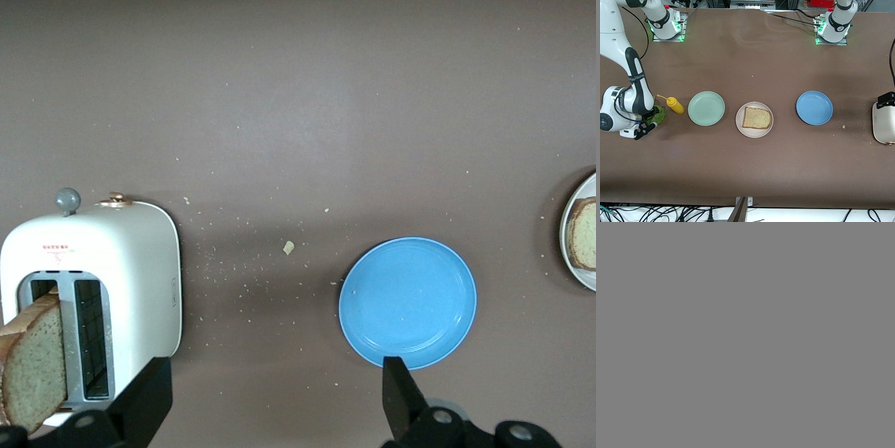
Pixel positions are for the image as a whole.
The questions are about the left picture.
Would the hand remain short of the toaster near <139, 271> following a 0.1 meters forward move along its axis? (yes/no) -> Yes.
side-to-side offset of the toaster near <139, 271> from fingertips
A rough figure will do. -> 6 inches left, roughly.
